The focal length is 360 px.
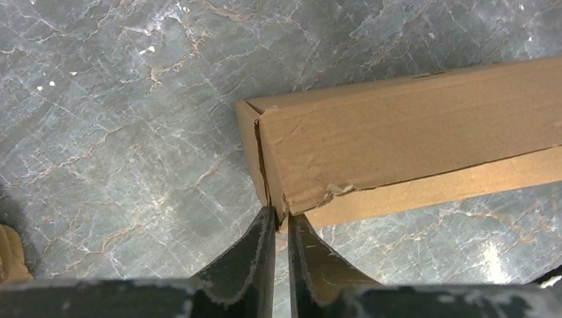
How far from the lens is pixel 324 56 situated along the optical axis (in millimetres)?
238

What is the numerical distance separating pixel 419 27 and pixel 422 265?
176 mm

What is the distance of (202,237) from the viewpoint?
24.3 centimetres

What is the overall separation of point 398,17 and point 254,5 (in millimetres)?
97

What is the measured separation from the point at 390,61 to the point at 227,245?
6.64 inches

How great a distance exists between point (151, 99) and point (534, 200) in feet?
0.988

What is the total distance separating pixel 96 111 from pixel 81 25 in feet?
0.163

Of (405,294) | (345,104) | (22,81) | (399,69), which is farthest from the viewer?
(399,69)

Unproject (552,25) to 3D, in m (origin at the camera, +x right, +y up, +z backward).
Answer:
(0.201, 0.099, -0.265)

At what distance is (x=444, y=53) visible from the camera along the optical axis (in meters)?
0.253

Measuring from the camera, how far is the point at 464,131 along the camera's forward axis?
15.0 centimetres

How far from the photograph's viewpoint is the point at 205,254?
24.5 cm

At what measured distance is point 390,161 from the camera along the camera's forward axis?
14.3 centimetres

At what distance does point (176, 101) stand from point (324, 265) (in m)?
0.172

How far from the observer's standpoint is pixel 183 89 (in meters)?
0.226

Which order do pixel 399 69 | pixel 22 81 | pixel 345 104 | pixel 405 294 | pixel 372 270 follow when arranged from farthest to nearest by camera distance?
pixel 372 270 → pixel 399 69 → pixel 22 81 → pixel 345 104 → pixel 405 294

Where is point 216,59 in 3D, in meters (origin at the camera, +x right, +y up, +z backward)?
(-0.040, 0.062, -0.227)

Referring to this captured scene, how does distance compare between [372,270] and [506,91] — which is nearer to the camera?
[506,91]

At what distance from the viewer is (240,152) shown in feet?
0.782

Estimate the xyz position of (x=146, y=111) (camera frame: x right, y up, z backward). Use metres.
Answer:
(-0.083, 0.029, -0.224)

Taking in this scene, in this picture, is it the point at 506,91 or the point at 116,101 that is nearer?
the point at 506,91

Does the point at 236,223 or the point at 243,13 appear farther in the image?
the point at 236,223

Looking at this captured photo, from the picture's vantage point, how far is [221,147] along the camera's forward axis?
23.6 centimetres
